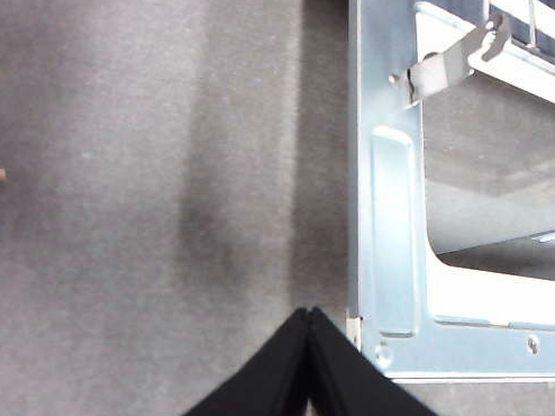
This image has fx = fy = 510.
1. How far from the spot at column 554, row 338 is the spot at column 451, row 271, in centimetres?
Approximately 5.8 centimetres.
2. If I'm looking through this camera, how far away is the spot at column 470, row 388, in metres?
Approximately 0.240 metres.
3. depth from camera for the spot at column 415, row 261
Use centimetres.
Approximately 16.7 centimetres.
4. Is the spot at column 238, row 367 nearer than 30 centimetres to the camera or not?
Yep.
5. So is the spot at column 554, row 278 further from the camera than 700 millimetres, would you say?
Nope.
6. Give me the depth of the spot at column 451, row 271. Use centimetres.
Approximately 17.7 centimetres.
